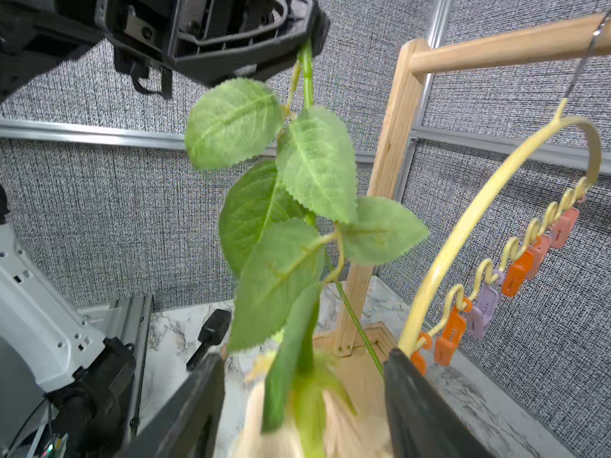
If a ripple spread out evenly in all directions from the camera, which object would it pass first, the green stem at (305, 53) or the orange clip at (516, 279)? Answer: the green stem
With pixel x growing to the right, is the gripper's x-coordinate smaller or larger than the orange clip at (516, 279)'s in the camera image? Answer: smaller
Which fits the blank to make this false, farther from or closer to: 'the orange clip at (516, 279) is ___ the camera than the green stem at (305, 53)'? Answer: closer to
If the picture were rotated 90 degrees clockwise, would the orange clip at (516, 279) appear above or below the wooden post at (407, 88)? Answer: below
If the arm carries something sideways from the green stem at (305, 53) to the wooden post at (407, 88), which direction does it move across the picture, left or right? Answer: right
